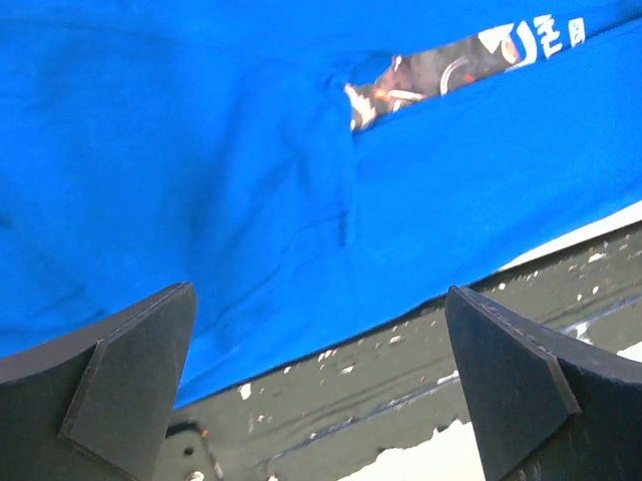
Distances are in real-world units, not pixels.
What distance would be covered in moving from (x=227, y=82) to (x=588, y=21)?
241 millimetres

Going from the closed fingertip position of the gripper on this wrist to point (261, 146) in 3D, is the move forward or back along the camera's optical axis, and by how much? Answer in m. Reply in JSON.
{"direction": "forward", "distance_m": 0.086}

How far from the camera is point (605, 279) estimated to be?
0.35 meters

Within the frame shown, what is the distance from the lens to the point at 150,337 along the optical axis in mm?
112

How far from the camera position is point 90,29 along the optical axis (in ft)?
0.66

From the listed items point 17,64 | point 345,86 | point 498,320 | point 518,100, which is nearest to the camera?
point 498,320

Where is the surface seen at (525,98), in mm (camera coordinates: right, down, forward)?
(133, -92, 279)

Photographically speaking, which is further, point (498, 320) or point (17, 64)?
point (17, 64)

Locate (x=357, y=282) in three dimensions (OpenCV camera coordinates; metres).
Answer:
(0.023, 0.026, 0.274)

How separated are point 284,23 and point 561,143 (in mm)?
204

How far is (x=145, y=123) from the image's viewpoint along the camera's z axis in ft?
0.71

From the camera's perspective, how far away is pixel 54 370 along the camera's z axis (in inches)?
2.95

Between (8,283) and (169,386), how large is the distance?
0.14 meters

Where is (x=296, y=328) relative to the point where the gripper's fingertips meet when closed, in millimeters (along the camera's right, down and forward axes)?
(-14, 36, 120)

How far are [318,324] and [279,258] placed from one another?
52 millimetres

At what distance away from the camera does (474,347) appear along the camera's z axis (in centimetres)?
12.1

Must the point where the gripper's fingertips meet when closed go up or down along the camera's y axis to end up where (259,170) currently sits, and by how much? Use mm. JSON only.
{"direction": "up", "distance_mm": 57}

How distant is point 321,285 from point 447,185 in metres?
0.10

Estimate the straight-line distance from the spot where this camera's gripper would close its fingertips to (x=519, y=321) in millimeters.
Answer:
66

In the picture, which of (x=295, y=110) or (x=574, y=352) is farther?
(x=295, y=110)

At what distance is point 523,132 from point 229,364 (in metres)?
0.24

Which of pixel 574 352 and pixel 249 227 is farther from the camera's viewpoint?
pixel 249 227

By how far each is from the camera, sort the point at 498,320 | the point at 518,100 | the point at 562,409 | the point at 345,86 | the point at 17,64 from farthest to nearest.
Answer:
1. the point at 518,100
2. the point at 345,86
3. the point at 17,64
4. the point at 498,320
5. the point at 562,409

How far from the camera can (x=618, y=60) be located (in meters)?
0.29

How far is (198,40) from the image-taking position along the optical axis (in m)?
0.21

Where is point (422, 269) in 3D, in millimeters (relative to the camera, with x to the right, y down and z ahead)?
(68, 19, 287)

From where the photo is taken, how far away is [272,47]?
225 millimetres
